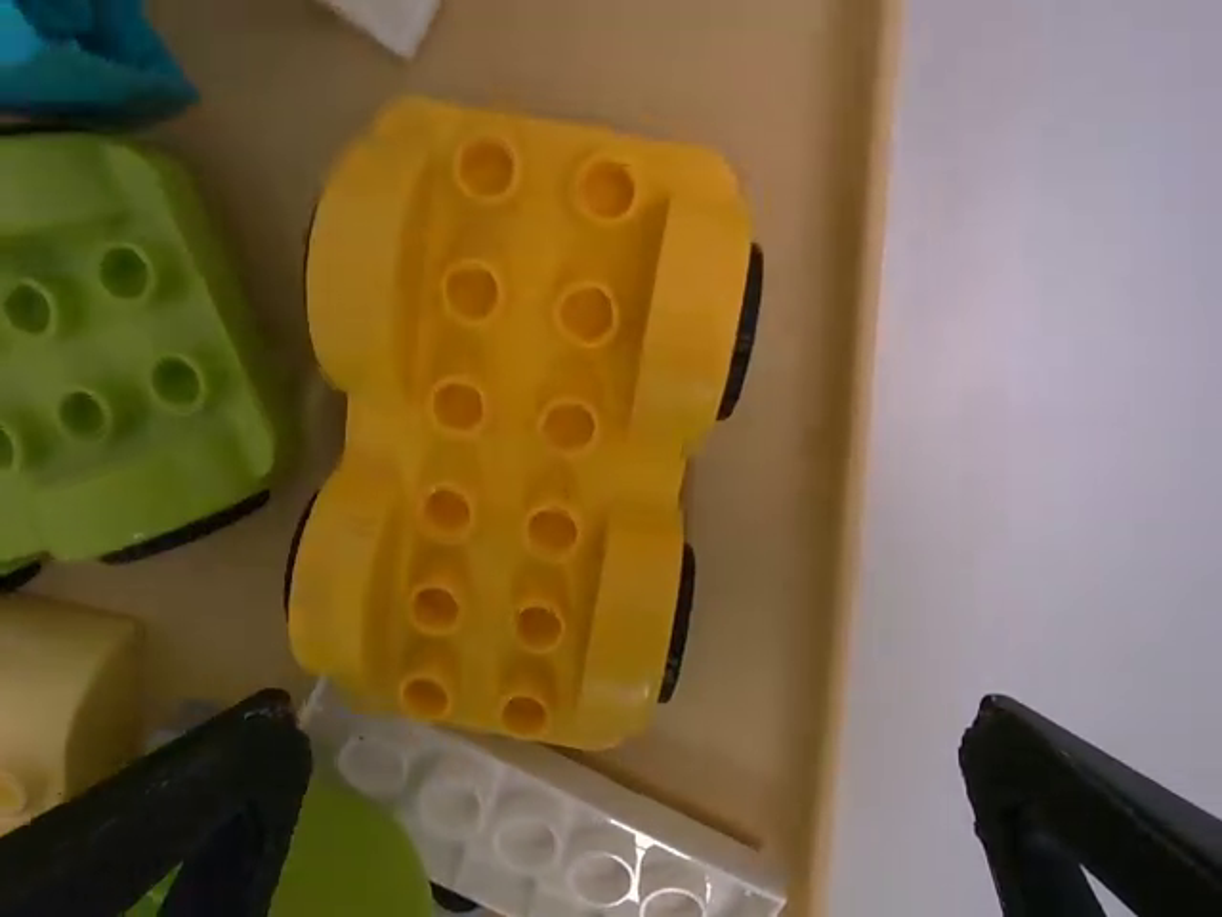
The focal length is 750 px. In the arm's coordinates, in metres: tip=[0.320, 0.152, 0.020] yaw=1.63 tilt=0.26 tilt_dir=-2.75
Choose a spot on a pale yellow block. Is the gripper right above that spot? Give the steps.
Pale yellow block: pixel (69, 658)
Spot straight below the gripper: (639, 679)
Error right in the image ≈ -0.106 m
Error up in the image ≈ -0.009 m (as if seen from straight overhead; perspective puts the point's pixel above the landing spot)
Image right, in the arm's axes = (cos(yaw), sin(yaw)) = (cos(1.63), sin(1.63)) = (-0.059, 0.998)
Image up, in the arm's axes = (-sin(yaw), cos(yaw)) = (-0.998, -0.059)
Move = error right × image right + error up × image up = -0.106 × (-0.059, 0.998) + (-0.009) × (-0.998, -0.059) = (0.015, -0.105) m
New position = tip + move = (0.320, 0.152) + (0.015, -0.105) = (0.335, 0.047) m
Distance to move = √(0.015² + (-0.105)²) = 0.106 m
Lined up (within 0.02 m)? 0.106 ≥ 0.02, so no
